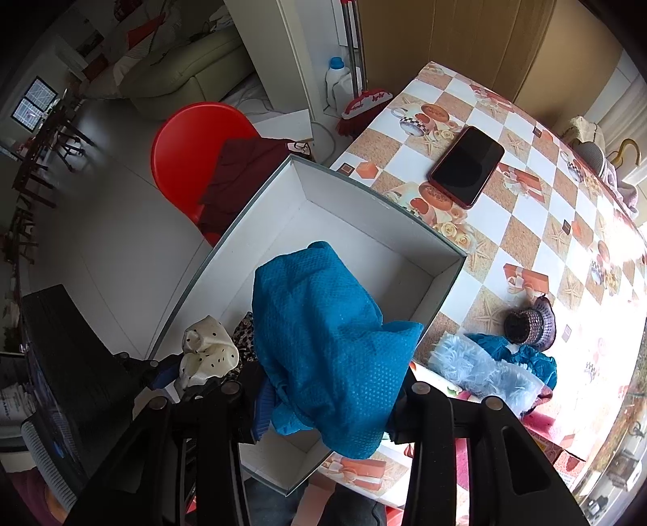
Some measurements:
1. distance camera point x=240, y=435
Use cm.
6.7cm
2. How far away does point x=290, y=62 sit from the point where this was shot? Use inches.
27.1in
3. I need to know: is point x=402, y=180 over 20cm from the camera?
Yes
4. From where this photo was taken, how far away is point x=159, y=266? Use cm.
101.7cm
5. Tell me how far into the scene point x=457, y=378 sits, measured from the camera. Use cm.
21.0cm
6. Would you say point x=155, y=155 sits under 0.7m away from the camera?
Yes
